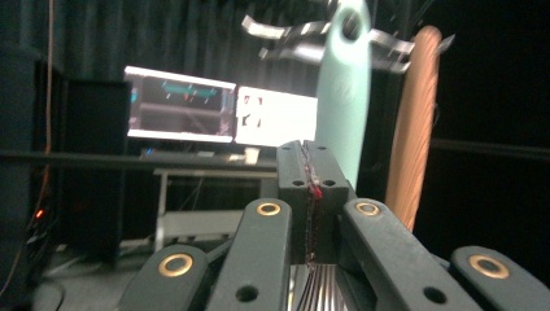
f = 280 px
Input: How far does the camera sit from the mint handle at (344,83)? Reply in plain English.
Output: Its depth is about 0.19 m.
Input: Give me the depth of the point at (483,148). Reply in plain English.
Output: Somewhere near 1.14 m.
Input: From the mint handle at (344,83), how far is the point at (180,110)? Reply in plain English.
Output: Around 1.49 m.
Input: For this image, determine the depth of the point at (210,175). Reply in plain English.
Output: Roughly 1.94 m from the viewpoint.
